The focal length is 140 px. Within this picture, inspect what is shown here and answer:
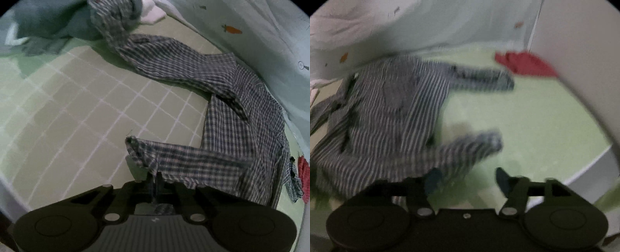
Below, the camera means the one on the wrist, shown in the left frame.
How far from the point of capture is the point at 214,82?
10.69 inches

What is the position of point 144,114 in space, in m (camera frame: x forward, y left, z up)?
(0.219, 0.016, 0.040)

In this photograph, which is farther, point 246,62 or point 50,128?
point 246,62

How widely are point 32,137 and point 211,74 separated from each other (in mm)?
360

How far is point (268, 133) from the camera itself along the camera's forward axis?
317 millimetres

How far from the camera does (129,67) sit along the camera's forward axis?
240 millimetres

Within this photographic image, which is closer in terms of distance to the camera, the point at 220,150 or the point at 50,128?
the point at 50,128

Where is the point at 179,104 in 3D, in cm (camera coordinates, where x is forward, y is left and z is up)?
(25.0, -4.3, 6.5)

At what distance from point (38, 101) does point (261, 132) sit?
48.6 cm

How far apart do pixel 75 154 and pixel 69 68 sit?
0.514ft

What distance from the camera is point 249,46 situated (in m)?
0.33

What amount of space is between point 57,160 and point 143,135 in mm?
126

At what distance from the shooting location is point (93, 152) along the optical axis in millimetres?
175

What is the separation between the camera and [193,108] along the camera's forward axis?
26.0 centimetres

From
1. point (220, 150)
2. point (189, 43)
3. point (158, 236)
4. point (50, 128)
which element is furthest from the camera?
point (189, 43)

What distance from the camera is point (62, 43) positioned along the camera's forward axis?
0.20m

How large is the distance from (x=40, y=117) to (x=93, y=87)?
0.10 metres

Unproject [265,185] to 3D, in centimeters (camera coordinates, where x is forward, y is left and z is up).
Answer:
(25.4, -26.1, -10.8)

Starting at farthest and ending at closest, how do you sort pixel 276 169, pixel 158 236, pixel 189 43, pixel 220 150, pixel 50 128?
pixel 189 43, pixel 276 169, pixel 220 150, pixel 50 128, pixel 158 236

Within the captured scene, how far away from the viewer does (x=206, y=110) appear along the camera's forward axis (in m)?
0.27

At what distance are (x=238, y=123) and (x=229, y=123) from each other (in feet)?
0.08

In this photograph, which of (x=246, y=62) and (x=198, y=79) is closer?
(x=198, y=79)

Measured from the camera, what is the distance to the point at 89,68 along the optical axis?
8.32 inches
